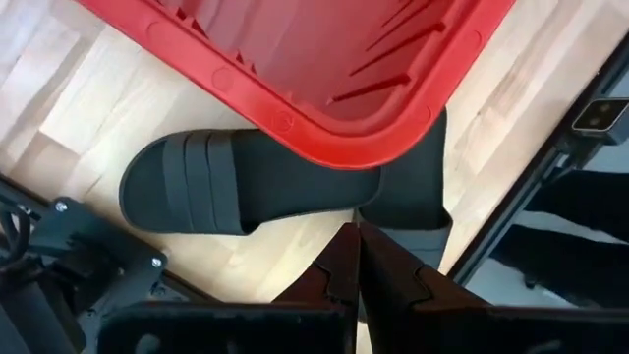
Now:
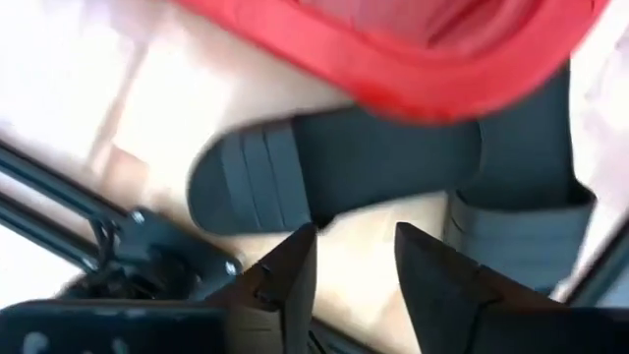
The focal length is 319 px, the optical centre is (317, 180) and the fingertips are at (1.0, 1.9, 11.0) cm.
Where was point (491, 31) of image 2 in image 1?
[377, 118]
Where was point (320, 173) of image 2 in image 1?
[252, 184]
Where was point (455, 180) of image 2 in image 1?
[358, 202]
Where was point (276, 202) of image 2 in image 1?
[210, 206]
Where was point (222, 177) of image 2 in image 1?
[161, 177]
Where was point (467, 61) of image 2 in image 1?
[362, 134]
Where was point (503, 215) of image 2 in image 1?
[393, 231]
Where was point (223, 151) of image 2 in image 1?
[164, 152]
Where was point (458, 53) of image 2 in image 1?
[358, 128]
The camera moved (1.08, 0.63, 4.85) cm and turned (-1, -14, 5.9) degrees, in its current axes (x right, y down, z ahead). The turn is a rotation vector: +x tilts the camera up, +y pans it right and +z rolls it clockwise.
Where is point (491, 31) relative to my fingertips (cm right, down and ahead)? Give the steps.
In image 1: (377, 118)
Lens distortion: small
With the camera's turn undone = (377, 118) rotated by (1, 14, -5.9) degrees = (456, 96)
Parallax in y = 96 - 31 = 65 px
Pixels from centre = 96 - 180 = -84 px
Depth = (focal length * move down - pixels from centre * move ahead) / parallax = (319 * 0.63 - (-84) * 4.85) / 65 = (200.97 - (-407.4)) / 65 = 608.37 / 65 = 9.4 cm
Right of the camera = (x - centre x) * depth / focal length = (491 - 317) * 9.4 / 319 = 5.1 cm
Down from the camera = (y - centre y) * depth / focal length = (31 - 180) * 9.4 / 319 = -4.4 cm
From the fingertips = (right, down, depth) - fingertips = (5.1, -4.4, 9.4) - (1.0, 1.9, 11.0) = (4.1, -6.3, -1.6) cm
Would closing now pinch that exact spot? no
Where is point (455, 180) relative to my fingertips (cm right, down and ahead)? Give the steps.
In image 1: (358, 202)
Lens distortion: small, but the point shifts too little to triangulate reliably
Depth by eye ≈ 24.8 cm
Right of the camera = (x - centre x) * depth / focal length = (455 - 317) * 24.8 / 319 = 10.7 cm
Down from the camera = (y - centre y) * depth / focal length = (180 - 180) * 24.8 / 319 = 0.0 cm
From the fingertips = (right, down, depth) - fingertips = (10.7, 0.0, 24.8) - (1.0, 1.9, 11.0) = (9.7, -1.9, 13.8) cm
Would closing now pinch that exact spot? no
